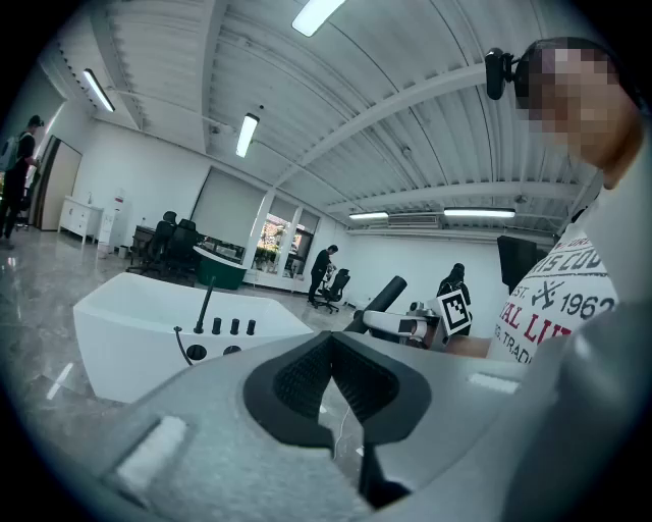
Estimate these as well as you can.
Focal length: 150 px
Of point x=333, y=121 and point x=336, y=178, the lower depth value goes to point x=333, y=121.
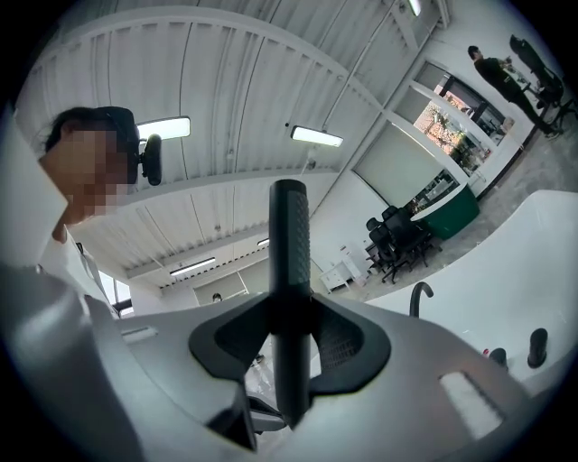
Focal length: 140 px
Of point x=223, y=291 and point x=195, y=192, the lower depth value goes to point x=195, y=192.
